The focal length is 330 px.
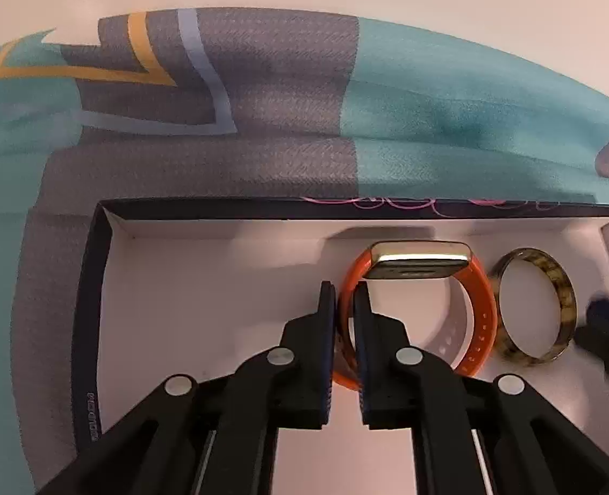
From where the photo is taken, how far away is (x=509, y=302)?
0.456ft

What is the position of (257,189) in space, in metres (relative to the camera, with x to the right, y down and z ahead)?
(-0.021, -0.025, 0.142)

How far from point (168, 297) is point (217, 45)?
0.399 feet

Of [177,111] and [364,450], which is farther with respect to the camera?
[177,111]

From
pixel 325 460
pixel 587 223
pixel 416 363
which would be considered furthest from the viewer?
pixel 587 223

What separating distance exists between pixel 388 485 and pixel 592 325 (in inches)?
4.16

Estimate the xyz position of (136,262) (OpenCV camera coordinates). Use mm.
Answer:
(-71, 8, 128)

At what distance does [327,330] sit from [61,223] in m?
0.133

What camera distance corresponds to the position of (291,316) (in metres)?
0.128

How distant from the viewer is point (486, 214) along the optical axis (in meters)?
0.132

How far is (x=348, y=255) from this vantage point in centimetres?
13.9

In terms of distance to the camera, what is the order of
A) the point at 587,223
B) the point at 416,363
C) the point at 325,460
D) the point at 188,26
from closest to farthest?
the point at 416,363 < the point at 325,460 < the point at 188,26 < the point at 587,223

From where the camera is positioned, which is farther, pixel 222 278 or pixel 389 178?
pixel 389 178

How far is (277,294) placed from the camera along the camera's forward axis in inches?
5.15

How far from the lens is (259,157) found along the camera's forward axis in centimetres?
14.7

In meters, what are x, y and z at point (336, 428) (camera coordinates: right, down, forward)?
(0.010, 0.071, 0.114)

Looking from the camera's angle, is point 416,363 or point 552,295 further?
point 552,295

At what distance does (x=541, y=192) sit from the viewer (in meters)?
0.161

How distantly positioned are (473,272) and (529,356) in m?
0.054

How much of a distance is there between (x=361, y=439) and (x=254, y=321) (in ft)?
0.206

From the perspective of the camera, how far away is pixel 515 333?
0.133 m

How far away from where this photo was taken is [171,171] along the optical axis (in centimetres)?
14.2

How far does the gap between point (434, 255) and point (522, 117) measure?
0.149 metres
